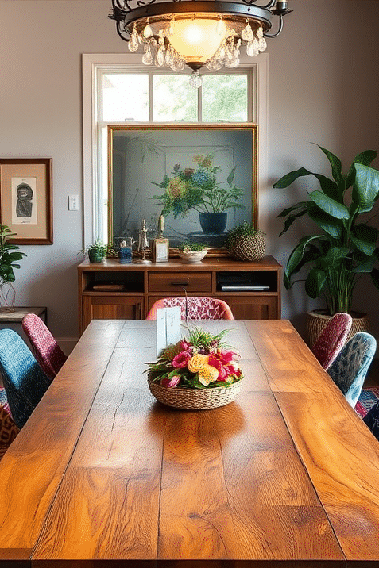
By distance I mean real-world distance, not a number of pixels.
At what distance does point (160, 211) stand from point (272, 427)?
3.77 metres

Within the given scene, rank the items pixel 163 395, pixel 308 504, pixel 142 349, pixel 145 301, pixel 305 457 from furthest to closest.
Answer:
pixel 145 301
pixel 142 349
pixel 163 395
pixel 305 457
pixel 308 504

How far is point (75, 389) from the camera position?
8.16ft

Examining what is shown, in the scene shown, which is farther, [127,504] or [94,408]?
[94,408]

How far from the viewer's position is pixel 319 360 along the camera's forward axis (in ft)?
10.7

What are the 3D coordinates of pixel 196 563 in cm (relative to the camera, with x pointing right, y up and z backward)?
(1, -51, -137)

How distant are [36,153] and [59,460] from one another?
4.17m

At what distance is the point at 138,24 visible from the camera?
242 cm

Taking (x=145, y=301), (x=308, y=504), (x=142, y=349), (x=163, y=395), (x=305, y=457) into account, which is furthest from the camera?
(x=145, y=301)

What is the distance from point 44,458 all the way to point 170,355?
58 centimetres

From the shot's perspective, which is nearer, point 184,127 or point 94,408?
point 94,408

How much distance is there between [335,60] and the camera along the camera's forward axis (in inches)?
219

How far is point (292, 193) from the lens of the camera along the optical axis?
224 inches

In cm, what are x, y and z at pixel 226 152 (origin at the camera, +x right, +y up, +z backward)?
(28, 101, -566)

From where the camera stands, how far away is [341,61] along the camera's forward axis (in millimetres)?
5561

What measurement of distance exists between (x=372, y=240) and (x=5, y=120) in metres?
2.89

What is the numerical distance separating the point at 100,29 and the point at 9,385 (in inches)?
140

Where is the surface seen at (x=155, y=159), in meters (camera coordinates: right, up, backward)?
(-0.26, 0.96, -5.68)

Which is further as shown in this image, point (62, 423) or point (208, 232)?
point (208, 232)

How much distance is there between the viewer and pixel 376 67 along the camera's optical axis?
5558mm

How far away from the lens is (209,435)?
2.05 metres

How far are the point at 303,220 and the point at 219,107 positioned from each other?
1095mm

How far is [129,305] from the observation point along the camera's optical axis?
5254 millimetres
